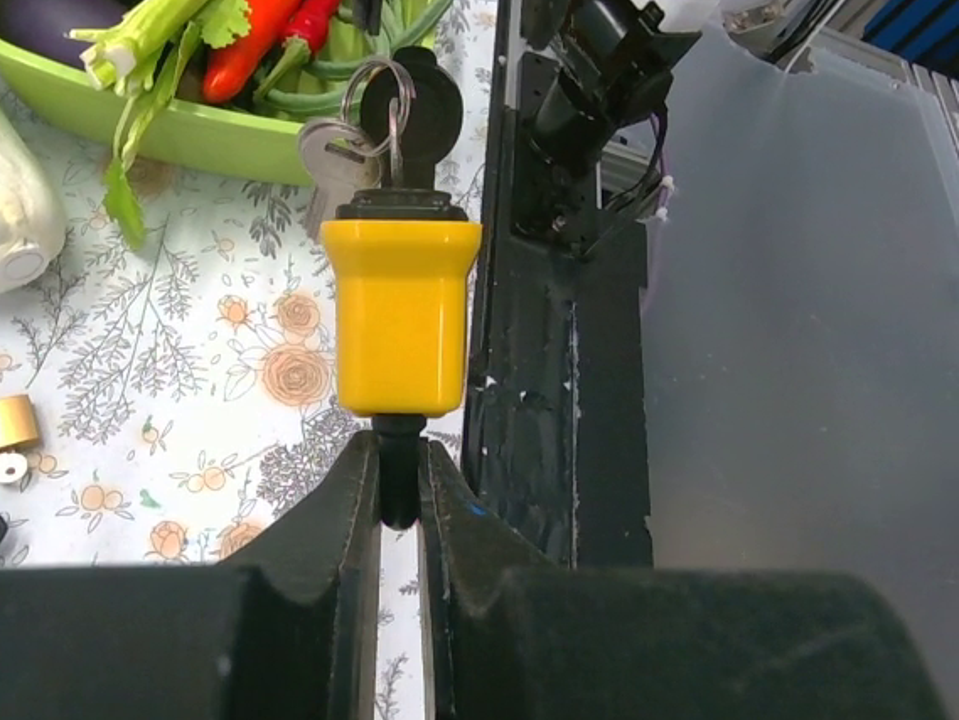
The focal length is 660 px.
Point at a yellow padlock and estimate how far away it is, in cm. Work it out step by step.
Position in the image: (403, 247)
Edges: (397, 411), (402, 188)
Size in the image = √((402 − 397)² + (411 − 188)²) = 223 px
Real size ≈ 3.9 cm
Distance from the camera = focal length × real size ÷ size in the image = 660 × 3.9 ÷ 223 = 11.5 cm
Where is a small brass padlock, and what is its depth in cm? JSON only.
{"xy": [2, 425], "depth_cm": 32.6}
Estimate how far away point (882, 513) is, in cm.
48.7
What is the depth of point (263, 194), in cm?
44.2
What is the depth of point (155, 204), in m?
0.416
